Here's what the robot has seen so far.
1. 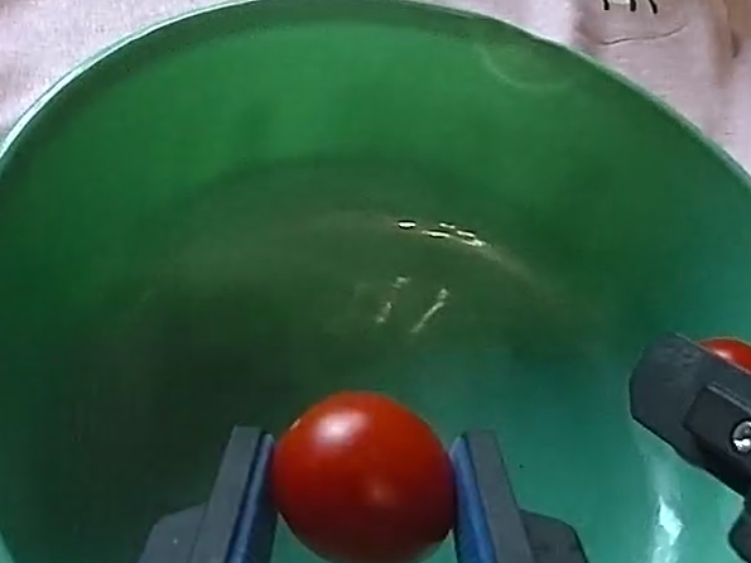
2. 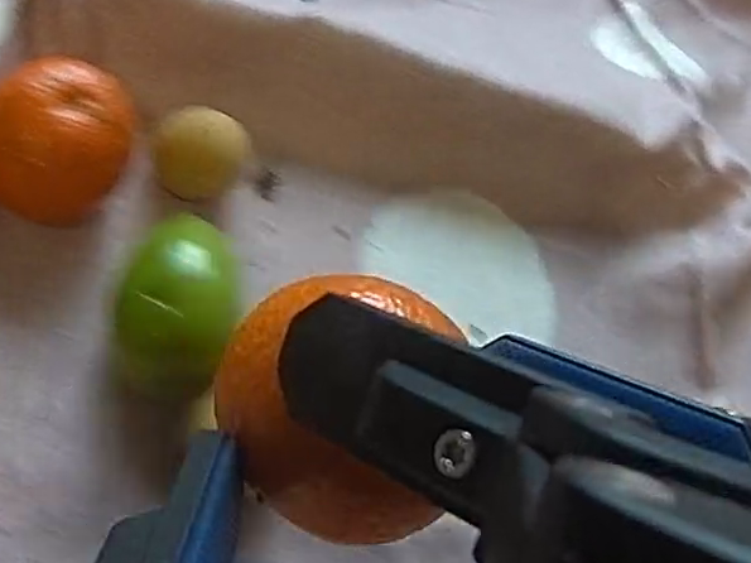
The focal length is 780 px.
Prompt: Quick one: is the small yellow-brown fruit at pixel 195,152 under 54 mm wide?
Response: yes

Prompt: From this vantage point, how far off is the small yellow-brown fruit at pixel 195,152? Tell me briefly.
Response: Estimated at 208 mm.

